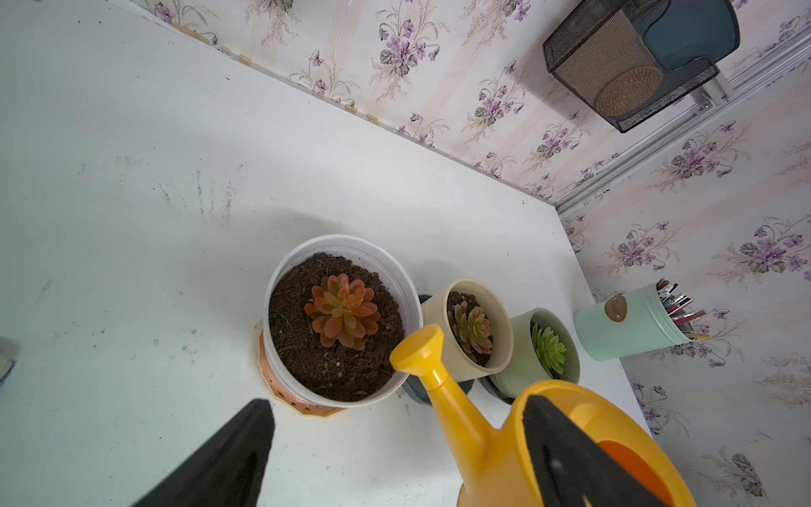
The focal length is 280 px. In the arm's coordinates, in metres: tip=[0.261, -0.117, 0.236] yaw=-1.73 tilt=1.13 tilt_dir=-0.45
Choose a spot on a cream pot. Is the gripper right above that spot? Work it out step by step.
Cream pot: pixel (478, 285)
Spot straight below the gripper: (274, 436)
Error right in the image: about 0.191 m
Error up in the image: about 0.148 m
Image right, in the arm's axes = (cos(yaw), sin(yaw)) = (cos(-1.73), sin(-1.73)) = (-0.159, -0.987)
Image up, in the arm's axes = (-sin(yaw), cos(yaw)) = (0.987, -0.159)
Move = error right * image right + error up * image up = 0.191 * (-0.159, -0.987) + 0.148 * (0.987, -0.159) = (0.116, -0.212) m
Goal = tip + move = (0.261, -0.117) + (0.116, -0.212) = (0.377, -0.329) m
Length of the move = sqrt(0.116^2 + (-0.212)^2) = 0.242 m
Lined up (within 0.02 m)? 0.242 >= 0.02, so no
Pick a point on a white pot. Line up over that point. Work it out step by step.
White pot: pixel (280, 271)
Spot straight below the gripper: (274, 436)
Error right in the image: about -0.036 m (as if seen from straight overhead; perspective puts the point's pixel right of the landing spot)
Error up in the image: about 0.098 m
Image right, in the arm's axes = (cos(yaw), sin(yaw)) = (cos(-1.73), sin(-1.73)) = (-0.159, -0.987)
Image up, in the arm's axes = (-sin(yaw), cos(yaw)) = (0.987, -0.159)
Move = error right * image right + error up * image up = -0.036 * (-0.159, -0.987) + 0.098 * (0.987, -0.159) = (0.102, 0.020) m
Goal = tip + move = (0.261, -0.117) + (0.102, 0.020) = (0.363, -0.097) m
Length of the move = sqrt(0.102^2 + 0.020^2) = 0.104 m
Lined up already (within 0.02 m)? 0.104 >= 0.02, so no
